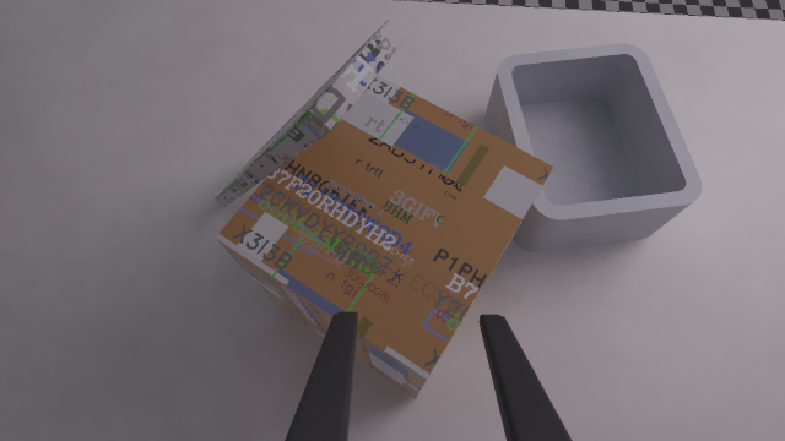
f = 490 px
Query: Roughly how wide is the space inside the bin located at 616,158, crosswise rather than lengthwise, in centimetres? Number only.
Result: 8.3
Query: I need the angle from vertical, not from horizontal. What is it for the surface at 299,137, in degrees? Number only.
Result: 0
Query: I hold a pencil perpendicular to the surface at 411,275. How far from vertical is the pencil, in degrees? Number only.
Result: 0
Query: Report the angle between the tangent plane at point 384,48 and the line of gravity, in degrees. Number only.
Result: 58
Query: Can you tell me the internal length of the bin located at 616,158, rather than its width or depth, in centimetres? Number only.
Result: 10.3
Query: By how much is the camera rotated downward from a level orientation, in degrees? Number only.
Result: 66
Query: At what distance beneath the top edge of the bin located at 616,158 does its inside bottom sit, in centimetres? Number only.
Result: 4.6
